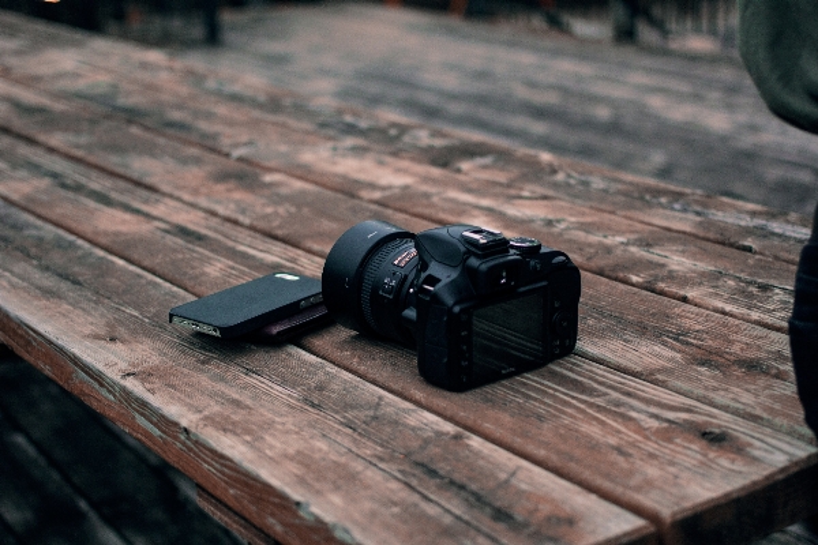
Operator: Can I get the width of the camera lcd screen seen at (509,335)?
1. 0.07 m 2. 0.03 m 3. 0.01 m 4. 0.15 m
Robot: 1.
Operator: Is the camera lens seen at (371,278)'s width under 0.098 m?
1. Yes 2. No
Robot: 1.
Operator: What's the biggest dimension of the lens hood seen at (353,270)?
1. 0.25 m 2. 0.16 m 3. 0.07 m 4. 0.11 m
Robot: 3.
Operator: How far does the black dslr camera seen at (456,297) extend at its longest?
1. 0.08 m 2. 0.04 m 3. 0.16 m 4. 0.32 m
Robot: 3.
